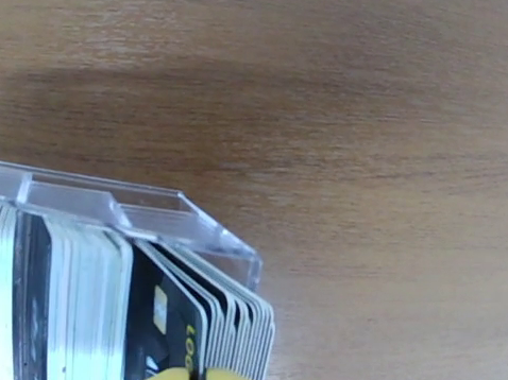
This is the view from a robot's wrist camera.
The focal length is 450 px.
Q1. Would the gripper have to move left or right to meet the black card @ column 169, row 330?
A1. left

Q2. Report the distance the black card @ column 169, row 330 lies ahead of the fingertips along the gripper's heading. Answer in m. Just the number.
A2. 0.010

